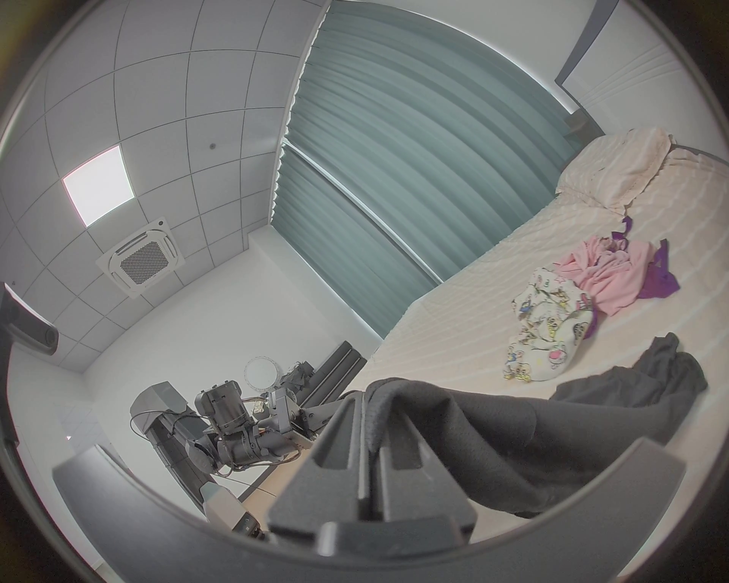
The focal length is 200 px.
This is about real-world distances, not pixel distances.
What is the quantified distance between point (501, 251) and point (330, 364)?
97.64 inches

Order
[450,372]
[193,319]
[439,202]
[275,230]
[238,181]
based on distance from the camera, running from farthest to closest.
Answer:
[275,230]
[193,319]
[238,181]
[439,202]
[450,372]

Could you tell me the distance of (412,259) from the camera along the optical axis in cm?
201.4

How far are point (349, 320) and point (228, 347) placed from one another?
1901mm

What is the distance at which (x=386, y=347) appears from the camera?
142.9cm

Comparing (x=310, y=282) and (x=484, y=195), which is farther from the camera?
(x=310, y=282)

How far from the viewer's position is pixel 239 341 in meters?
2.588

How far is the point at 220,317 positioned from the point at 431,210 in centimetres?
317.8

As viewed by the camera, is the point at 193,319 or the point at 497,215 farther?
the point at 193,319

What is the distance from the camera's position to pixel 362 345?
3036 mm

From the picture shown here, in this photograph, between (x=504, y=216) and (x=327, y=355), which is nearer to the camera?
(x=504, y=216)

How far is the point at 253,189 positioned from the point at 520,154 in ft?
10.041

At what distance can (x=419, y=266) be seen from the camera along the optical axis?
2.023m

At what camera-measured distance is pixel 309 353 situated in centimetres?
290.9

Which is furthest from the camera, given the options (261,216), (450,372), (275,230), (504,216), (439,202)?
(275,230)

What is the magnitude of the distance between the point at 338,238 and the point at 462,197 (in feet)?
5.186

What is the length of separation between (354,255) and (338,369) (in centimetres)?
160.9

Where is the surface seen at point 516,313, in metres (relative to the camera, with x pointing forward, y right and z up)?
(0.463, 0.426, -0.060)

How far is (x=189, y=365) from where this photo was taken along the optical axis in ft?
7.063

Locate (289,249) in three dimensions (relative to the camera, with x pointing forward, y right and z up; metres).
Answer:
(3.208, -1.273, 0.731)

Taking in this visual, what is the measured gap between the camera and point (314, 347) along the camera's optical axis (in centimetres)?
298.2

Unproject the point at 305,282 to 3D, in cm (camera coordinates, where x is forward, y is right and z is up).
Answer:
(308.0, -93.6, 14.4)

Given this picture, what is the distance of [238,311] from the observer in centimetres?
276.2
